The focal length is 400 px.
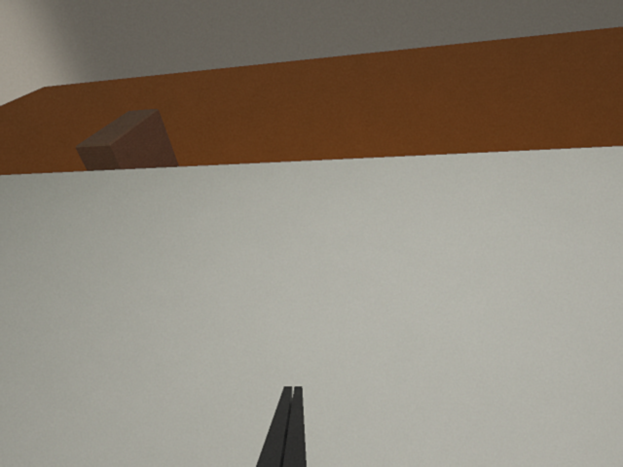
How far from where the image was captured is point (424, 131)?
90.96 inches

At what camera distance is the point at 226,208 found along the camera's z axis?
1.435 feet

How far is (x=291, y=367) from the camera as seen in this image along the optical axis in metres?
0.260

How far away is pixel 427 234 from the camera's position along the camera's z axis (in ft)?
1.156

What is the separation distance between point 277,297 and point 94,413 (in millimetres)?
142

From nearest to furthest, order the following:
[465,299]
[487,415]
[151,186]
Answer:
[487,415], [465,299], [151,186]

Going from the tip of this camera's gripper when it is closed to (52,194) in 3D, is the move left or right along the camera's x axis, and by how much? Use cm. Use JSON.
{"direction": "left", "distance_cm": 33.9}

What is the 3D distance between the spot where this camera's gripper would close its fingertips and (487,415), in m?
0.130

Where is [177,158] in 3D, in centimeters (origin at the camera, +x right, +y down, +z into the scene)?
(-83.7, -47.2, 249.3)

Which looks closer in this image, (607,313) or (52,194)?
(607,313)

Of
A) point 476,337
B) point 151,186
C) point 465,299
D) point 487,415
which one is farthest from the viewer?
point 151,186

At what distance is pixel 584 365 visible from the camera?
9.20 inches

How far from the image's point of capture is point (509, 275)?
0.299m

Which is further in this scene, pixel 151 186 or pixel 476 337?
pixel 151 186

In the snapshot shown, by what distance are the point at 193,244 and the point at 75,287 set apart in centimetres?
10.9

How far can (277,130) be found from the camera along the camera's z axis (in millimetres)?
2640

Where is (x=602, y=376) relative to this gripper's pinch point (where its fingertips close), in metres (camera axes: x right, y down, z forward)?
(0.172, 0.019, 0.080)

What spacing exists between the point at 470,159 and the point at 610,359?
271mm

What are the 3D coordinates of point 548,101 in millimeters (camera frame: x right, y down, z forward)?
(1440, -802, 2423)

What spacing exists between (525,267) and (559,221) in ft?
0.239

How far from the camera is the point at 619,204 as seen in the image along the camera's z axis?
1.149 ft

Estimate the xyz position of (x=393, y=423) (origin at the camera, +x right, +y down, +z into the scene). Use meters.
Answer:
(0.046, 0.105, 0.221)

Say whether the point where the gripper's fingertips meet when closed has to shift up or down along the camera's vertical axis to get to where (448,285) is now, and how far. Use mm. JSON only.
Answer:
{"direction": "up", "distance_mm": 23}

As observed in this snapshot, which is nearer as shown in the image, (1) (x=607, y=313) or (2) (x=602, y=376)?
(2) (x=602, y=376)

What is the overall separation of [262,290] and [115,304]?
4.94 inches

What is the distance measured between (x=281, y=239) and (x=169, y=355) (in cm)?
14.3

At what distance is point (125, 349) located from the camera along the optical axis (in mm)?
291
